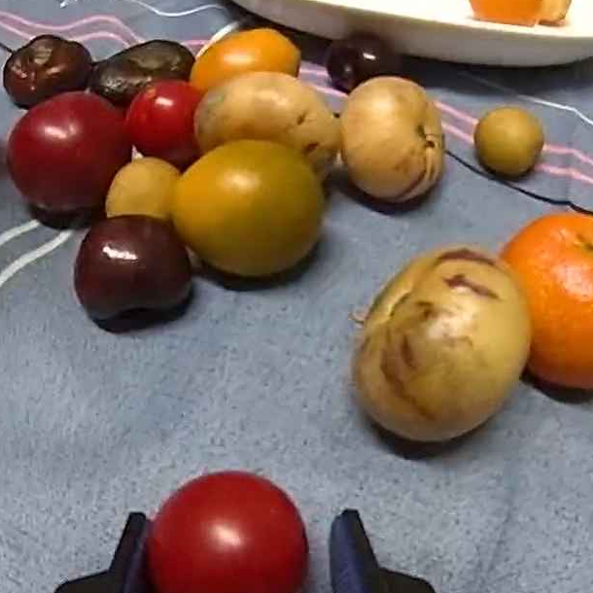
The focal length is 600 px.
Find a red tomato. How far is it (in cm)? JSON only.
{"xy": [228, 554], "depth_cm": 9.8}
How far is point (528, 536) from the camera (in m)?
0.122
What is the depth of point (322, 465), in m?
0.138
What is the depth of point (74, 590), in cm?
9.1
